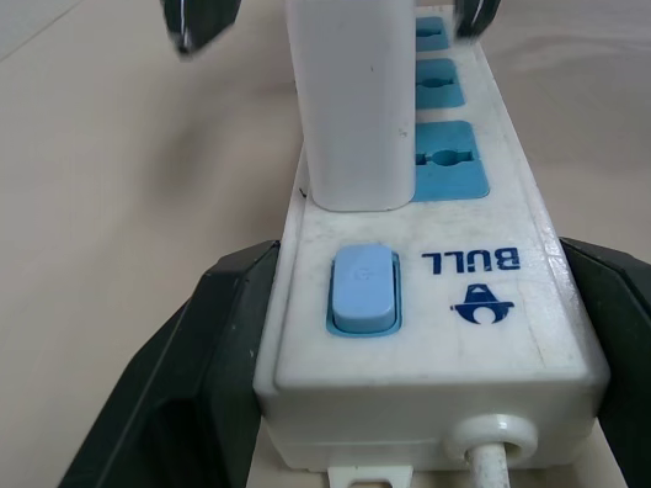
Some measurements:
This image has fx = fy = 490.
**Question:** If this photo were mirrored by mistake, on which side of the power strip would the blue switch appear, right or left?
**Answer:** Right

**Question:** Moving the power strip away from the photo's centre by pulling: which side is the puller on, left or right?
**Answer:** Right

